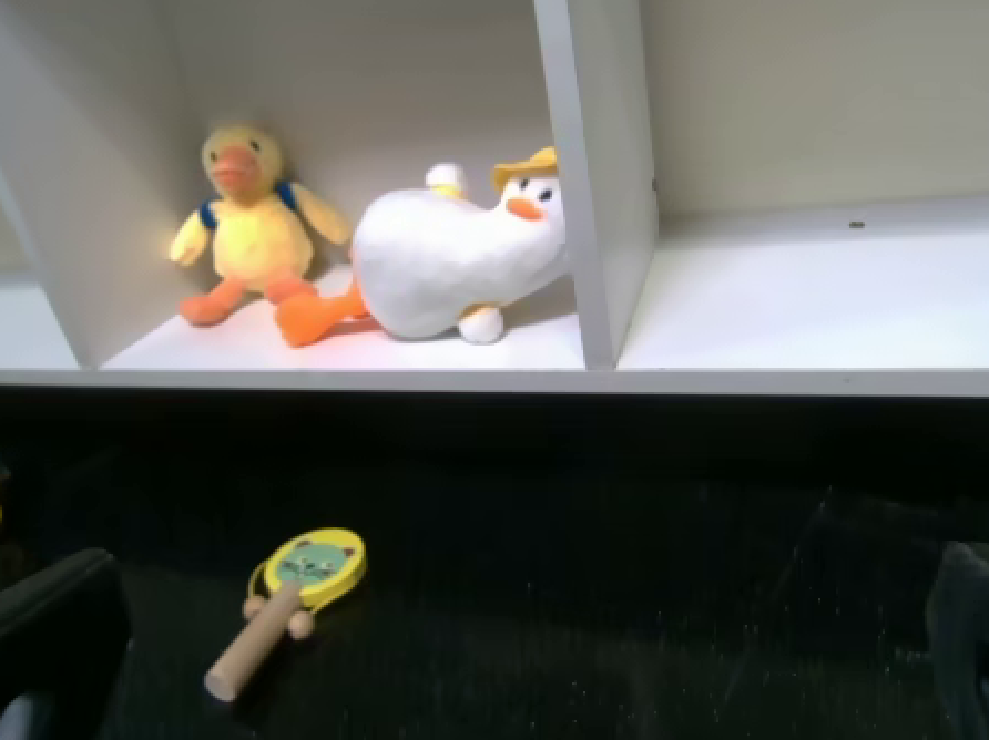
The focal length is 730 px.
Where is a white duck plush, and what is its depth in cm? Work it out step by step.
Pixel: (455, 255)
Opposite edges: (409, 192), (431, 336)
Size in pixels = sqrt((431 - 409)^2 + (336 - 192)^2) = 146 px
Real size ≈ 7.4 cm
Depth = focal length * real size / size in pixels = 730 * 7.4 / 146 = 37.0 cm
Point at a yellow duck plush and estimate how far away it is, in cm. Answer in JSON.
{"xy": [262, 251], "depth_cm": 47.1}
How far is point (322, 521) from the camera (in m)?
0.400
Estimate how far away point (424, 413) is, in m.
0.482
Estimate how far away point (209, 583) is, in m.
0.374
